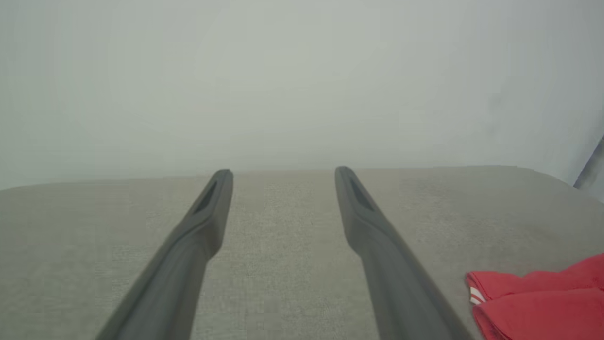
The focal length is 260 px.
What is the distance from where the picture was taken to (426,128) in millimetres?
685

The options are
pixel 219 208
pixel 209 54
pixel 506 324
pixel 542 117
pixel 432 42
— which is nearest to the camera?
pixel 219 208

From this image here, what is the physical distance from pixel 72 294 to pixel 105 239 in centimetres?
7.2

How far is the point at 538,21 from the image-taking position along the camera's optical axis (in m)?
0.616

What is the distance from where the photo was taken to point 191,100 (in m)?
0.527

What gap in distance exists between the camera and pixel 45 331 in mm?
198

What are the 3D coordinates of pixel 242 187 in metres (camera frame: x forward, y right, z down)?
(0.402, -0.092, 0.026)

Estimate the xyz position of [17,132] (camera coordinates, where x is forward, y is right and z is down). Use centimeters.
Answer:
(49.1, -58.3, -7.5)

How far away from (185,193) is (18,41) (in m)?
0.431

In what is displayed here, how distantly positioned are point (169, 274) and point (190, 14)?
0.532 metres

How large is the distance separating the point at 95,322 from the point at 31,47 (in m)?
0.523

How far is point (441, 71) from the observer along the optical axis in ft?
2.031

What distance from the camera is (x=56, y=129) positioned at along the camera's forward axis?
50.3cm

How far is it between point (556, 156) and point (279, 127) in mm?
951

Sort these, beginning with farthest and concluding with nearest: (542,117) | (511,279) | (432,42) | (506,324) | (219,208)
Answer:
1. (542,117)
2. (432,42)
3. (511,279)
4. (506,324)
5. (219,208)

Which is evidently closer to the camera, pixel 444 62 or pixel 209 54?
pixel 209 54

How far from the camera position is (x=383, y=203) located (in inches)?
15.10

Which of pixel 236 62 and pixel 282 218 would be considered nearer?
pixel 282 218

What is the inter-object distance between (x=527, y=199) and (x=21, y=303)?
662 mm

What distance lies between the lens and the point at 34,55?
0.435 m

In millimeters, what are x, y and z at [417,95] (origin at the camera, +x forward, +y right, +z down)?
(636, 286, -183)

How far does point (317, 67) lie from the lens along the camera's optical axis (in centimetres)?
55.0

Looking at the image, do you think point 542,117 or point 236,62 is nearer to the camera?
point 236,62
